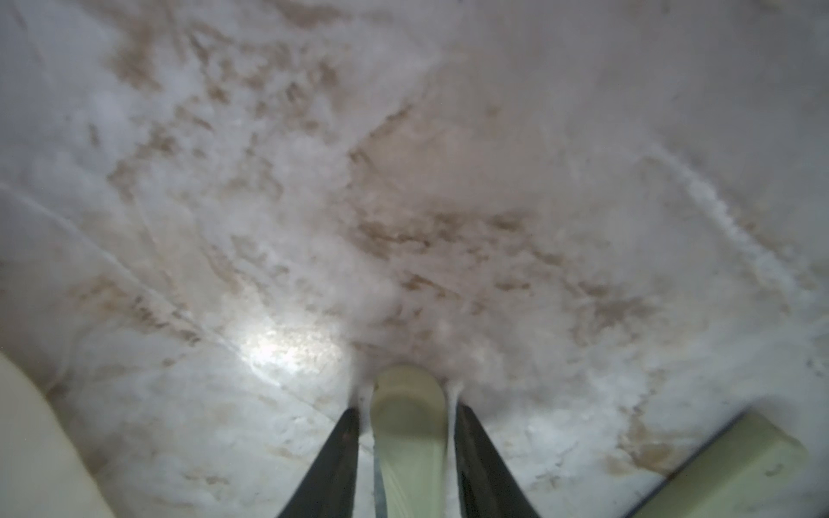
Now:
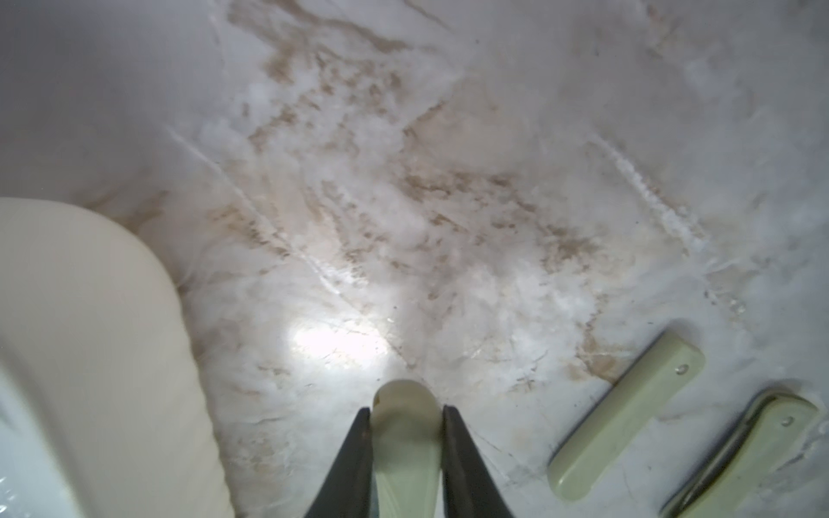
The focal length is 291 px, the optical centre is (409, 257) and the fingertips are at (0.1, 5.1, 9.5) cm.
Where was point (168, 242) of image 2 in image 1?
[24, 330]
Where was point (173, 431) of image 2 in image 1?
out of view
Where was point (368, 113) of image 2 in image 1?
[289, 129]
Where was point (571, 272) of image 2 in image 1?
[613, 343]
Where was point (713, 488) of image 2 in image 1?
out of view
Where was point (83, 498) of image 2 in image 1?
out of view
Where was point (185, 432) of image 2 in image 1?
out of view
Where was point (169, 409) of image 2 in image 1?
out of view
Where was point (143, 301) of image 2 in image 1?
out of view
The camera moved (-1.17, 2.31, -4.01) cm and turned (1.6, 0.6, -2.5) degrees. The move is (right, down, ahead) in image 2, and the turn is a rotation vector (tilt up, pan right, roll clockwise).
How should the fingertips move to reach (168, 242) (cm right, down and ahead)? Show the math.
In image 1: (24, 330)
Lens distortion: small
With the camera's turn undone = (24, 330) rotated by (-1.6, -0.6, 2.5) degrees = (10, 322)
Disparity in x = 10 - 168 = -158 px
Pixels from centre = 10 - 409 = -399 px
Depth = (focal length · move right - pixels from centre · move ahead) / disparity = (291 · (-1.17) - (-399) · (-4.01)) / (-158) = (-340.47 - 1599.99) / (-158) = -1940.46 / (-158) = 12.3 cm
Right of the camera = (x - centre x) · depth / focal length = (168 - 409) · 12.3 / 291 = -10.2 cm
Down from the camera = (y - centre y) · depth / focal length = (242 - 257) · 12.3 / 291 = -0.6 cm
From the fingertips = (right, down, depth) - fingertips = (-10.2, -0.6, 12.3) - (0.1, 5.1, 9.5) = (-10.3, -5.7, 2.8) cm
Would the fingertips close on that exact spot? no
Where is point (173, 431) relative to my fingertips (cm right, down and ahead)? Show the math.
In image 1: out of view, so can't triangulate
Estimated depth ≈ 11.5 cm
Right of the camera ≈ -9.3 cm
Down from the camera ≈ 6.4 cm
From the fingertips = (right, down, depth) - fingertips = (-9.3, 6.4, 11.5) - (0.1, 5.1, 9.5) = (-9.4, 1.3, 2.0) cm
Would the fingertips close on that exact spot? no
